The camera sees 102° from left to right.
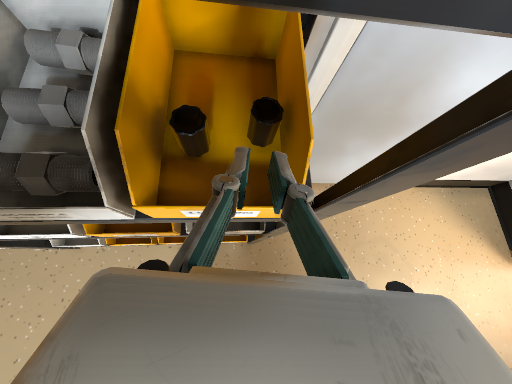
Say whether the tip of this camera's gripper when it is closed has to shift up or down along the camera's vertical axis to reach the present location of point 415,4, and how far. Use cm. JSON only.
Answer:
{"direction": "up", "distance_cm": 1.6}

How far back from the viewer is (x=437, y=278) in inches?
44.70

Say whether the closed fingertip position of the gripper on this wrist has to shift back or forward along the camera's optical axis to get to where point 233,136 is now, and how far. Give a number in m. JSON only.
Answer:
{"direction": "forward", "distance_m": 0.127}

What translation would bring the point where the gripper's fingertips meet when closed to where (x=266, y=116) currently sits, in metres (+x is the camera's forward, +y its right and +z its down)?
(0.115, 0.011, -0.087)

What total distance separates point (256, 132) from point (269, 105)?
0.038 meters

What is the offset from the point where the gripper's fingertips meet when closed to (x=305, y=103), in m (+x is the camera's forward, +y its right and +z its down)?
(0.033, 0.046, -0.070)

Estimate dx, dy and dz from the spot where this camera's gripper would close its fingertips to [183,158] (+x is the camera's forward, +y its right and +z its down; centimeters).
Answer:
(10.9, -10.1, -2.8)

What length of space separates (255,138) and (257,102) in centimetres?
4.6

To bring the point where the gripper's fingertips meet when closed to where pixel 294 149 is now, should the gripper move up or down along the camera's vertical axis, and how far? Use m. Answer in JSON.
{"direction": "up", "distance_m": 0.031}

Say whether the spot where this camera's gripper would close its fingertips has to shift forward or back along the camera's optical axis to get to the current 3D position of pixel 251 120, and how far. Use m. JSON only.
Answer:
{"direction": "forward", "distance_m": 0.087}

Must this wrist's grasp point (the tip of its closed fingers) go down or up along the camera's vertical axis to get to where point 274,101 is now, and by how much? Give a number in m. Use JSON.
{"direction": "up", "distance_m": 0.094}

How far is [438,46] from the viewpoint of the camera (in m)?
0.400

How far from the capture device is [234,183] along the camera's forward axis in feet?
0.404

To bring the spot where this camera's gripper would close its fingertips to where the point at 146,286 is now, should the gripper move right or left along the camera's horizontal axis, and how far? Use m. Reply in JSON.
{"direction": "left", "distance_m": 0.028}

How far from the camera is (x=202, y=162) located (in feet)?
0.925

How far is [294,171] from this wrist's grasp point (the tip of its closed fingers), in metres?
0.077

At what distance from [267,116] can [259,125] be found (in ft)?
0.143

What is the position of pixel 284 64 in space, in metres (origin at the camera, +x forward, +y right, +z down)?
(0.289, 0.040, -0.178)

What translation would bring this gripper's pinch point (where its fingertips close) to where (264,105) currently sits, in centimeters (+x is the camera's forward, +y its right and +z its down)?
(9.4, 0.8, -9.3)

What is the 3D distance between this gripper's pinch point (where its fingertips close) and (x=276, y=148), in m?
0.141
